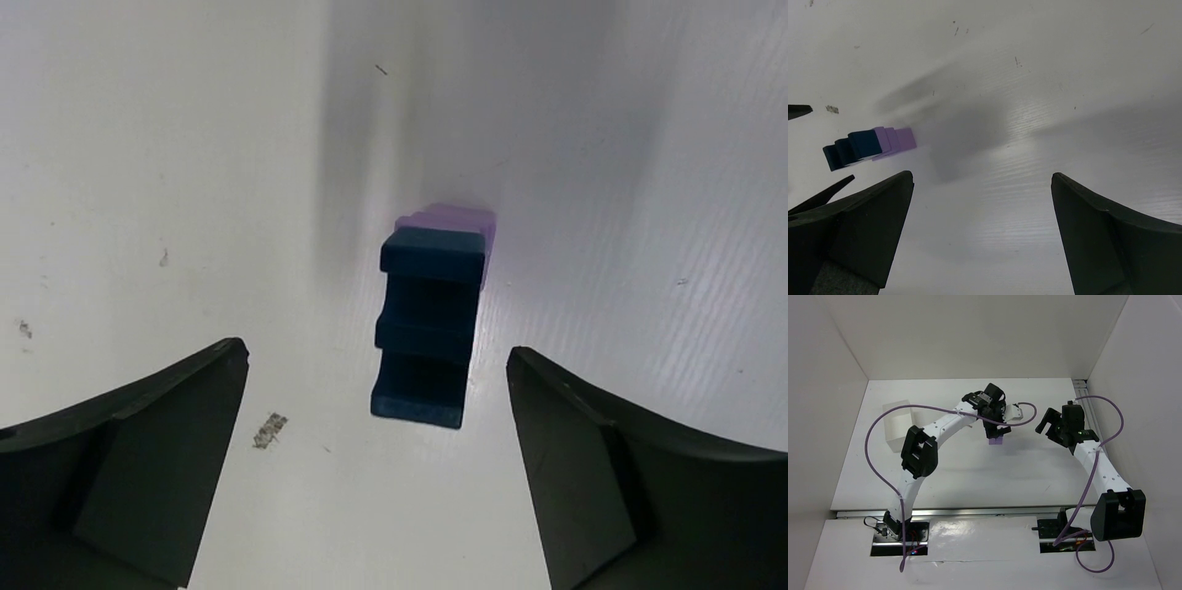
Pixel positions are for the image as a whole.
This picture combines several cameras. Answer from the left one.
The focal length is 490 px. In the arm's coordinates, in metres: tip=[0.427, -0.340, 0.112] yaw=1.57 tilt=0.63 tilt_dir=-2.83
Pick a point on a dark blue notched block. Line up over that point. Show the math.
Dark blue notched block: pixel (425, 332)
Spot straight below the gripper: (376, 350)
Offset right in the image ≈ 0.015 m
Offset up in the image ≈ 0.007 m
Image right, in the arm's axes = (cos(yaw), sin(yaw)) = (cos(1.57), sin(1.57)) = (0.001, 1.000)
Image up, in the arm's axes = (-sin(yaw), cos(yaw)) = (-1.000, 0.001)
Move = offset right * image right + offset up * image up = 0.015 * (0.001, 1.000) + 0.007 * (-1.000, 0.001) = (-0.007, 0.015) m
New position = tip + move = (0.427, -0.340) + (-0.007, 0.015) = (0.420, -0.325) m
Length of the move = sqrt((-0.007)^2 + 0.015^2) = 0.017 m
Lined up before the move (within 0.02 m)? 0.017 < 0.02, so yes
